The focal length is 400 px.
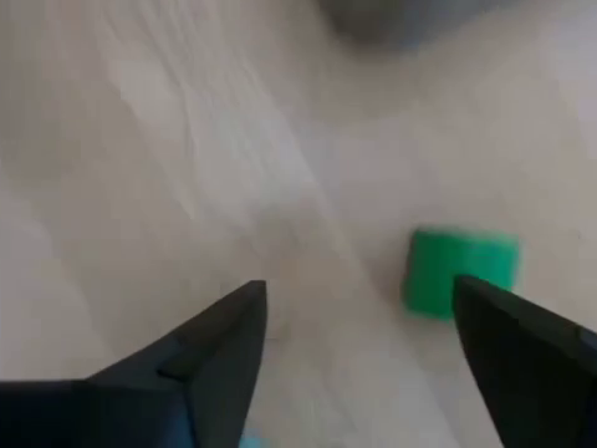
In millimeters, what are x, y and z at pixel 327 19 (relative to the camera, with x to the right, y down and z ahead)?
(11, -78, 153)

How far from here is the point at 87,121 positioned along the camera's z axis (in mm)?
150

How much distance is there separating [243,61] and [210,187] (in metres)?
0.048

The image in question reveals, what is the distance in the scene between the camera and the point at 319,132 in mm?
152

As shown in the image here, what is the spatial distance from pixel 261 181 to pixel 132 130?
0.165ft

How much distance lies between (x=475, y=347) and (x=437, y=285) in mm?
50

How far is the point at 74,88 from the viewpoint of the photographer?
5.89 inches

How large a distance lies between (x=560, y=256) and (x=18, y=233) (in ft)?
0.673

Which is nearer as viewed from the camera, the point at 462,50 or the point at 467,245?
the point at 467,245

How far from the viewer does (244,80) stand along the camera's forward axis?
0.152 meters

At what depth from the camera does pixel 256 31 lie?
15.2 cm

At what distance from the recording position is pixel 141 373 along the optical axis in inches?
2.37

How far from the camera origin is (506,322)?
7.6 cm

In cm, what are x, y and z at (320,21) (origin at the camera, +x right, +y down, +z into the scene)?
(0.8, -7.7, 15.3)

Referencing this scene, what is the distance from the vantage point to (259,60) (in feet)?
0.498

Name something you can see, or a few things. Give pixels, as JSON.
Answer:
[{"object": "green block", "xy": [458, 269]}]

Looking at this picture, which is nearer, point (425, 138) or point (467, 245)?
point (467, 245)
